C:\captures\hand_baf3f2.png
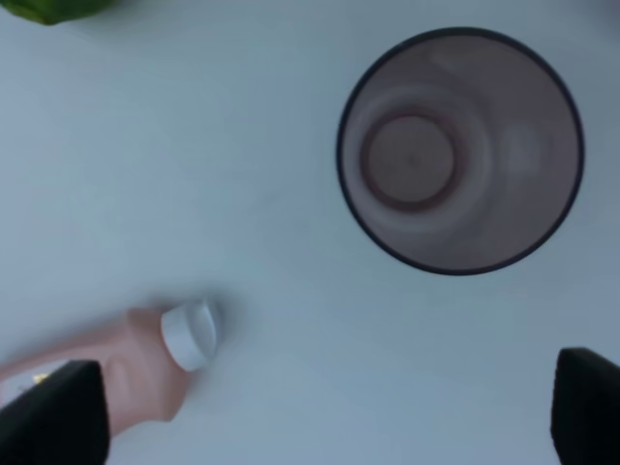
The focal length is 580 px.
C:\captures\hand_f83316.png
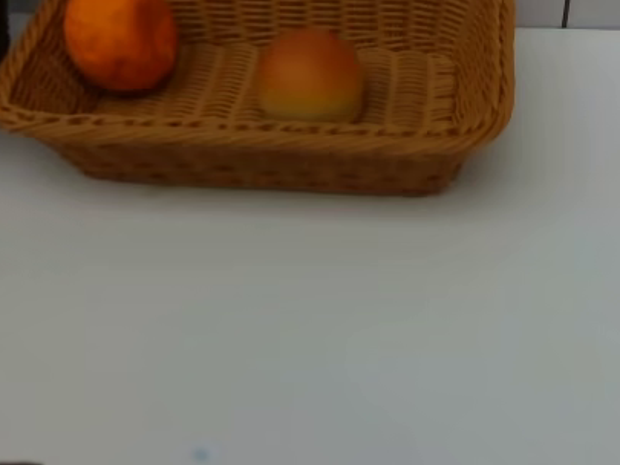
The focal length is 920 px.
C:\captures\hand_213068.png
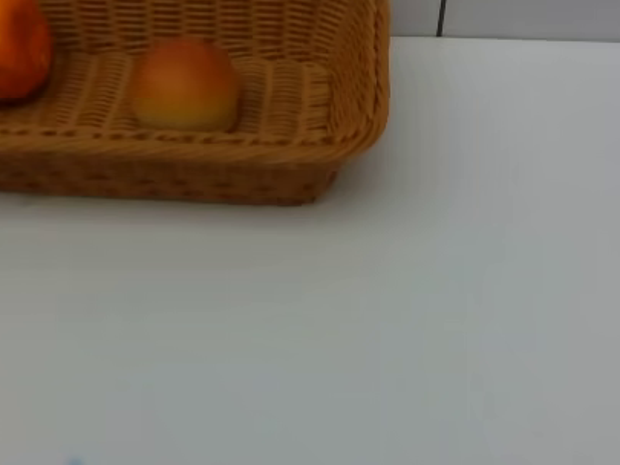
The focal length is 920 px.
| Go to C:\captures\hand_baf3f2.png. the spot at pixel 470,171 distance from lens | 10.4 inches |
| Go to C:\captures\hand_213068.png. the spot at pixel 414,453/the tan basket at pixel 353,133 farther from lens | the tan basket at pixel 353,133 |
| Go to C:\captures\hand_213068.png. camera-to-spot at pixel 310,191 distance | 20.8 inches |
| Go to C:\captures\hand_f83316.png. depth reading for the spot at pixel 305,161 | 20.1 inches |
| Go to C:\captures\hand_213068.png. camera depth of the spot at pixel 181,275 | 19.9 inches |
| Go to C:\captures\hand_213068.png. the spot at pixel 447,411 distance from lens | 17.4 inches |
